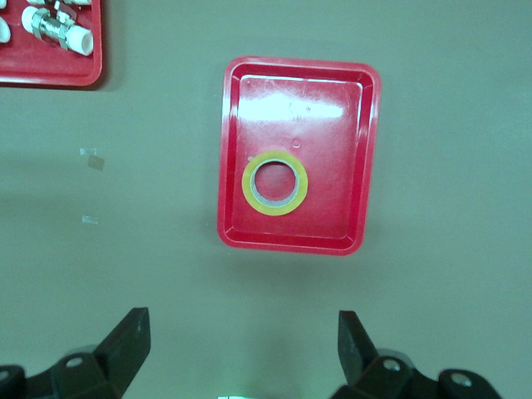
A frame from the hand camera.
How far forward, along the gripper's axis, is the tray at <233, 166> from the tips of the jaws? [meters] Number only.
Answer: 0.433
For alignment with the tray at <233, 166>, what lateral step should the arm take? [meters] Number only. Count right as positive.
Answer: -0.048
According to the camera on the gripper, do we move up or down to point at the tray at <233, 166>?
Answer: up
